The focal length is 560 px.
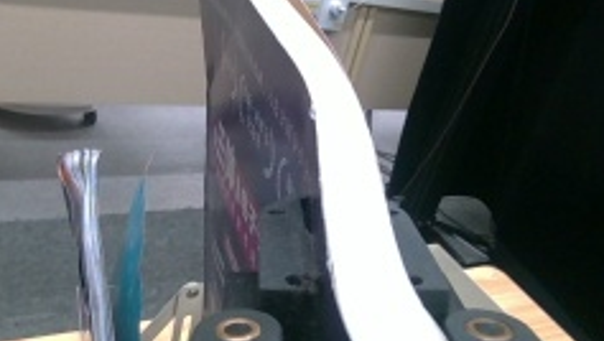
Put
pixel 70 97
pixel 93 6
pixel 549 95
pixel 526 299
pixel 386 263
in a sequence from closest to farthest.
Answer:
pixel 386 263, pixel 526 299, pixel 93 6, pixel 70 97, pixel 549 95

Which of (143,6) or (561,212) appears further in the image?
(561,212)

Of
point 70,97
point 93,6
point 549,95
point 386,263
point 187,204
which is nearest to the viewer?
point 386,263

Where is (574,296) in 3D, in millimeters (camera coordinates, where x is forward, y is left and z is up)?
(1524, -743, -347)

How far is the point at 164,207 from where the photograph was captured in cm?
173.8

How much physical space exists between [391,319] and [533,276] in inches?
69.03

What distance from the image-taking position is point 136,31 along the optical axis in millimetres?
1460

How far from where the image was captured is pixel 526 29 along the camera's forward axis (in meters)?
1.531

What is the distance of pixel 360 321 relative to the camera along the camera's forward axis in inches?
2.68

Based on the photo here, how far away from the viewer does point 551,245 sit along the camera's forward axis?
1.607m

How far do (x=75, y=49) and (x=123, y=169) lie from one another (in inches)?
21.49

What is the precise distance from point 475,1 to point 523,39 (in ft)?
0.573

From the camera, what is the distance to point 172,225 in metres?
1.672

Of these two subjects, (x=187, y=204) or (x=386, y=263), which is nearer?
(x=386, y=263)

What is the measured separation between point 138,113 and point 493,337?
2269 mm

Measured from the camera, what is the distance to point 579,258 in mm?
1518

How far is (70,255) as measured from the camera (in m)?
1.458

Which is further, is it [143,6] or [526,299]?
[143,6]

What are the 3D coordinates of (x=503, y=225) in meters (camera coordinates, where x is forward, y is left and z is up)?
(1.777, -0.635, -0.176)

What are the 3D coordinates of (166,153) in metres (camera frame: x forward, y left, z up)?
(2.015, 0.497, 0.059)

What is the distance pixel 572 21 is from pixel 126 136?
149.0cm

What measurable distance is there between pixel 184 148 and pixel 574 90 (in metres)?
1.300

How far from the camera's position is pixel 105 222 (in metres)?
1.607
